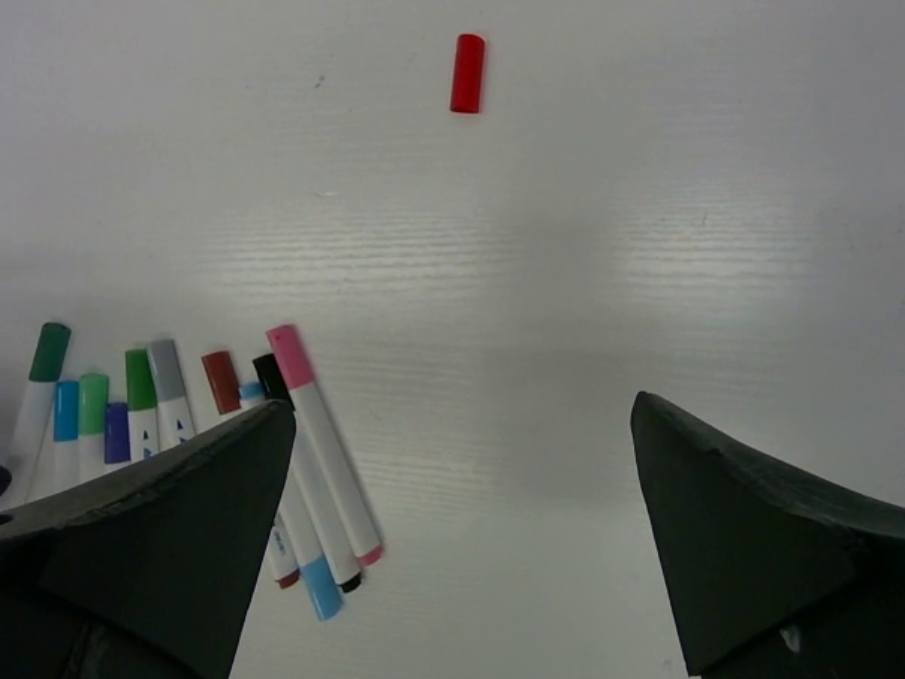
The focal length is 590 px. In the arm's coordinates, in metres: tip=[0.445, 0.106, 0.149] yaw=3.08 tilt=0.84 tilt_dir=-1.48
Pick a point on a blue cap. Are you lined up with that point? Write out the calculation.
Blue cap: at (68, 389)
Where the gripper would land if lowered straight down: (516, 363)
Offset right in the image ≈ -0.233 m
Offset up in the image ≈ -0.014 m
Image right, in the arm's axes = (cos(yaw), sin(yaw)) = (cos(3.08), sin(3.08)) = (-0.998, 0.062)
Image up, in the arm's axes = (-sin(yaw), cos(yaw)) = (-0.062, -0.998)
Move = offset right × image right + offset up × image up = -0.233 × (-0.998, 0.062) + (-0.014) × (-0.062, -0.998) = (0.233, 0.000) m
Goal = tip + move = (0.445, 0.106) + (0.233, 0.000) = (0.678, 0.106) m
Length of the move = √(0.233² + 0.000²) = 0.233 m
Lined up (within 0.02 m)? 0.233 ≥ 0.02, so no
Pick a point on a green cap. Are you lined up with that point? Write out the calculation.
Green cap: at (54, 335)
Where the gripper would land if lowered straight down: (516, 363)
Offset right in the image ≈ -0.238 m
Offset up in the image ≈ 0.013 m
Image right, in the arm's axes = (cos(yaw), sin(yaw)) = (cos(3.08), sin(3.08)) = (-0.998, 0.062)
Image up, in the arm's axes = (-sin(yaw), cos(yaw)) = (-0.062, -0.998)
Move = offset right × image right + offset up × image up = -0.238 × (-0.998, 0.062) + 0.013 × (-0.062, -0.998) = (0.237, -0.028) m
Goal = tip + move = (0.445, 0.106) + (0.237, -0.028) = (0.682, 0.078) m
Length of the move = √(0.237² + (-0.028)²) = 0.239 m
Lined up (within 0.02 m)? 0.239 ≥ 0.02, so no
